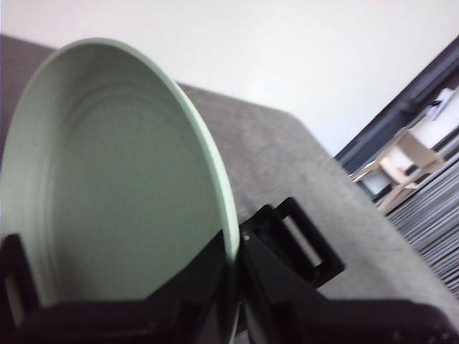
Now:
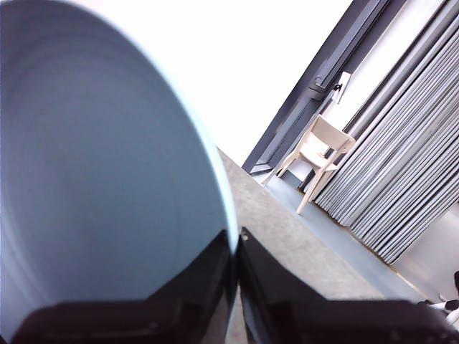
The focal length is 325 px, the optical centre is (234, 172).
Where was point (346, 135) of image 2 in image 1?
[434, 154]
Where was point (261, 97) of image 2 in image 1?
[362, 101]
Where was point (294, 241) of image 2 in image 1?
[389, 244]
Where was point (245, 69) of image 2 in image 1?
[356, 73]
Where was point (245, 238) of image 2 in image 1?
on the gripper
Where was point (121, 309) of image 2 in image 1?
on the gripper
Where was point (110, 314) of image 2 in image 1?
on the gripper
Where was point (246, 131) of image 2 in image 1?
[339, 133]
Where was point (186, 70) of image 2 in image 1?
[306, 68]
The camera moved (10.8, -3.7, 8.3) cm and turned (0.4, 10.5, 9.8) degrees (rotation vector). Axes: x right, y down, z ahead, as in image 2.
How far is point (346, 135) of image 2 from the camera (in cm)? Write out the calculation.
Same point in image 1: (434, 154)
Lens distortion: small
With the camera's turn undone = (434, 154) rotated by (-0.4, -10.5, -9.8) degrees = (355, 132)
Parallax in x = 355 - 346 = 9 px, too small to triangulate
Estimated depth ~ 280.8 cm
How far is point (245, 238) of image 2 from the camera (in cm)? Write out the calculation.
Same point in image 1: it moves with the camera, so can't triangulate
Estimated depth ~ 11.9 cm
